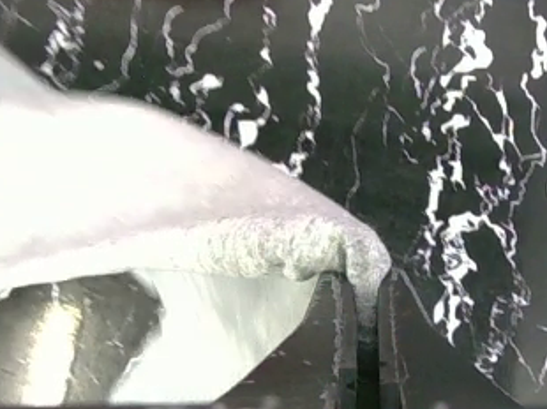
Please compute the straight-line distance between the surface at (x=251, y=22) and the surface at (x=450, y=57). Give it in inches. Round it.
about 6 in
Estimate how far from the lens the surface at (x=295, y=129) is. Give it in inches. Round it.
about 20 in
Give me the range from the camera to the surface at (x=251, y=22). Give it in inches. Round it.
about 21 in
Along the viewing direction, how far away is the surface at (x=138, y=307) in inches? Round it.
about 20 in
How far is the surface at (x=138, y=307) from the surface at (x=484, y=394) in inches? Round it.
about 17 in
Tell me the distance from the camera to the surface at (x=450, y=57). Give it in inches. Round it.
about 21 in
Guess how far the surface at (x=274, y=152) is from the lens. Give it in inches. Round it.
about 20 in
